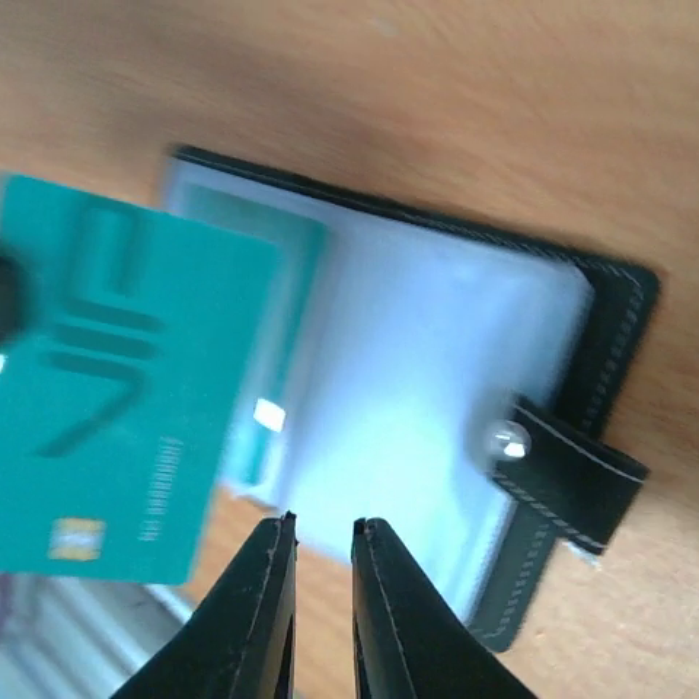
wrist cam up-down from the gripper's centerline to the teal credit card at (x=95, y=437): Up by 0.1 inches.
the teal credit card at (x=95, y=437) L-R distance from jaws: Left by 1.9 inches.
lateral correction for the card holder at (x=574, y=487): Right.
TCP approach offset of the card holder at (x=574, y=487): 1.0 inches.
